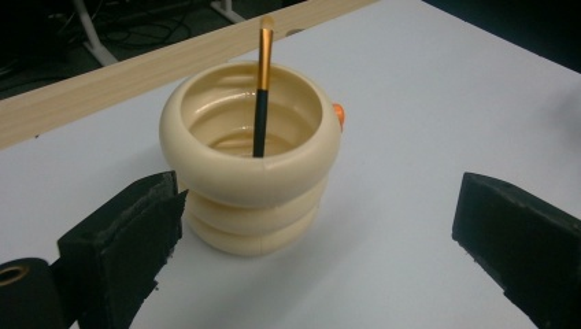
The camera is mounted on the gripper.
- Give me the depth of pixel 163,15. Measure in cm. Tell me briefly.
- Pixel 163,15 sits 180.4 cm from the camera.
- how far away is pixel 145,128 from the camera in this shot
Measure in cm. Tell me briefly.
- Pixel 145,128 appears at a camera distance of 27.7 cm.
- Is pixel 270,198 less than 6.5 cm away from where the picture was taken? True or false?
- false
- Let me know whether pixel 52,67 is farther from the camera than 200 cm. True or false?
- false
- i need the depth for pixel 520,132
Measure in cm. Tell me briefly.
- Relative to the camera, pixel 520,132 sits at a depth of 33.8 cm.
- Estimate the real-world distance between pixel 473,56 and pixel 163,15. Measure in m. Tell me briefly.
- In the real scene, pixel 473,56 and pixel 163,15 are separated by 1.882 m, point to point.
